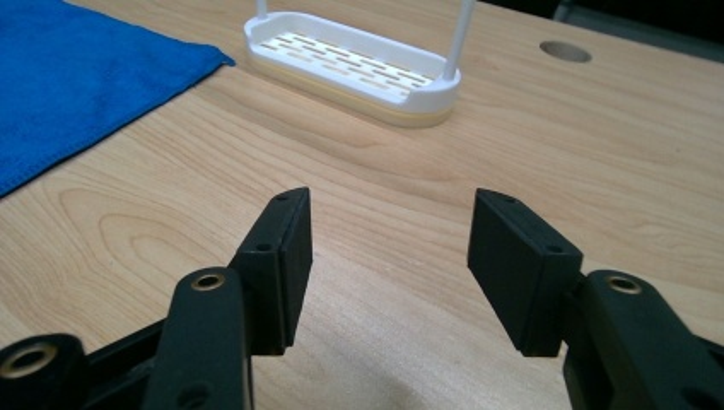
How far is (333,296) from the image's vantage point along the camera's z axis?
0.15 m

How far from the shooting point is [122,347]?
0.06 metres

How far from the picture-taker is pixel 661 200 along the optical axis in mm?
214

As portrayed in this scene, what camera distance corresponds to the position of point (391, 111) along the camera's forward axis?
236 millimetres

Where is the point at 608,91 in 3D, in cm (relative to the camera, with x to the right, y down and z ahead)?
(20.6, -9.4, 30.7)

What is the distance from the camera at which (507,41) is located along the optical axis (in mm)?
366

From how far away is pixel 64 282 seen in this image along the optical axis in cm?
14.5

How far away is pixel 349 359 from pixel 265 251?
79 mm

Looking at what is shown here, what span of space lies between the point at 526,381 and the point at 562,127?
0.19 m

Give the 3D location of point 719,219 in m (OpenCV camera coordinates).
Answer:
(0.200, 0.008, 0.206)

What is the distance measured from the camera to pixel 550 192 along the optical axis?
0.21 meters

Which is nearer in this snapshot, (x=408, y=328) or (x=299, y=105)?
(x=408, y=328)

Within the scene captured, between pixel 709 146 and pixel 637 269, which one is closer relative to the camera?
pixel 637 269

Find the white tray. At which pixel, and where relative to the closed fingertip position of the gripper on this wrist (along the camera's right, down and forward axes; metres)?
(359, 67), offset (-0.010, -0.106, 0.157)

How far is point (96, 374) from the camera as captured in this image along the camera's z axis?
6.0 centimetres

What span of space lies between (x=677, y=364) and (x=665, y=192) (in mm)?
221

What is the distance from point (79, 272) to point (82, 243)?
1.5 cm

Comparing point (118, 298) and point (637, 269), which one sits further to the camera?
point (637, 269)
